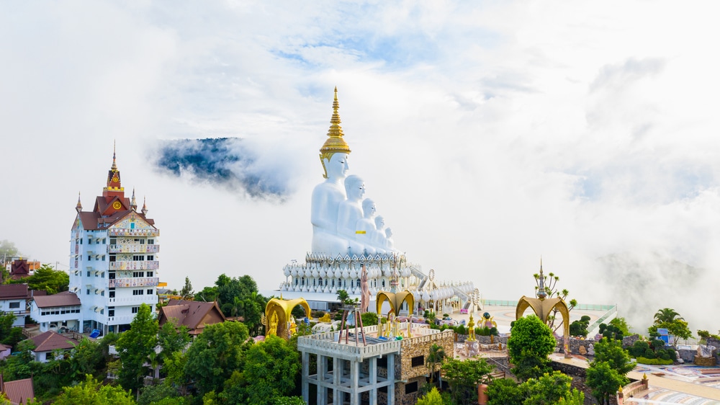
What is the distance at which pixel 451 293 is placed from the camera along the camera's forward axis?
195 ft

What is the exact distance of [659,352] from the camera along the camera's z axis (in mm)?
37469

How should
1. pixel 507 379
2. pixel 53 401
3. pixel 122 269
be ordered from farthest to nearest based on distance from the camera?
pixel 122 269 → pixel 53 401 → pixel 507 379

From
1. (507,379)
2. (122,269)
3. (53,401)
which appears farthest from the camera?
(122,269)

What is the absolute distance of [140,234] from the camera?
162 ft

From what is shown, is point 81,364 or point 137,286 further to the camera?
point 137,286

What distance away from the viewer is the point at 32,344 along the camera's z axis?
42.1 metres

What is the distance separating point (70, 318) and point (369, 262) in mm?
28112

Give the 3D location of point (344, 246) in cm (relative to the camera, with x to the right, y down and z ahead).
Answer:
(-168, 479, 6569)

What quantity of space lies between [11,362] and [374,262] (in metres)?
33.5

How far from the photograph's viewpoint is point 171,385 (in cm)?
3603

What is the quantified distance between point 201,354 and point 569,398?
64.9ft

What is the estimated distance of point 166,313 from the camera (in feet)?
146

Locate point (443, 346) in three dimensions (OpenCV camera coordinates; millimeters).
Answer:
(4799, 8331, 35031)

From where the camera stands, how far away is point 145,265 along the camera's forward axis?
1966 inches

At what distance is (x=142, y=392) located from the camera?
36.4 m

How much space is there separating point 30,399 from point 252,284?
2811 centimetres

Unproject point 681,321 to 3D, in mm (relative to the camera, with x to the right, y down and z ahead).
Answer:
(20639, 7650, 38969)

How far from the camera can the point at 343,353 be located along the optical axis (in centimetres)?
3241

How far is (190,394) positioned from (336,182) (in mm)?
38382

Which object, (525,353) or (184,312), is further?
(184,312)

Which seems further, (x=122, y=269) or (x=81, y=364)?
(x=122, y=269)

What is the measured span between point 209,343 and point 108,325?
53.7ft
